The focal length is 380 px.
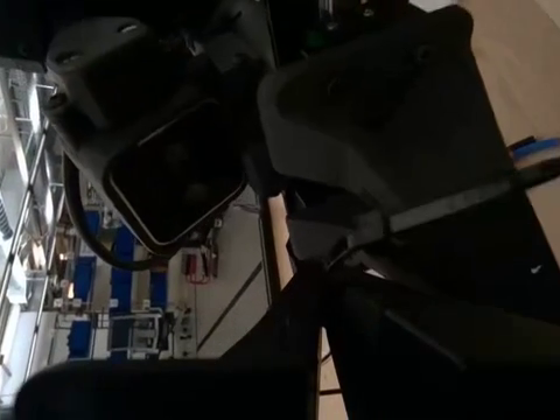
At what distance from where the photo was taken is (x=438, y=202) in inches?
3.37

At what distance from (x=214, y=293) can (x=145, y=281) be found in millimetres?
1025

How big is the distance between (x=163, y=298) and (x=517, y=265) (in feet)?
16.059

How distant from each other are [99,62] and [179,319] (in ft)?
15.694

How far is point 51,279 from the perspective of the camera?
455.4 centimetres

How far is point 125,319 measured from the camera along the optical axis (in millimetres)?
4481

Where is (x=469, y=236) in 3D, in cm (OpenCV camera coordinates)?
(4.3, 0.6, 8.3)

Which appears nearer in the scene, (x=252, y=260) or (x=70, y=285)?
(x=252, y=260)

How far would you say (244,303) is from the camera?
3.264 metres

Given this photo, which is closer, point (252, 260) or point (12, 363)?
point (252, 260)

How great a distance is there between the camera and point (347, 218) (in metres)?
0.118

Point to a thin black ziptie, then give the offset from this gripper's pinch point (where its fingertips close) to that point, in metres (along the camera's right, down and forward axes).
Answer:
[464,196], offset (0.029, -0.023, -0.024)

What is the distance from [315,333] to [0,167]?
5.506 meters

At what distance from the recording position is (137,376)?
1.35 inches

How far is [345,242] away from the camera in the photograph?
119 mm

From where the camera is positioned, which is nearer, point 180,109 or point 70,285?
point 180,109

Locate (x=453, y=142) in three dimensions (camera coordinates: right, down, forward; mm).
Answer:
(45, -17, 95)

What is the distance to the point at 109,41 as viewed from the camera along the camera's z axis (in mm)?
124
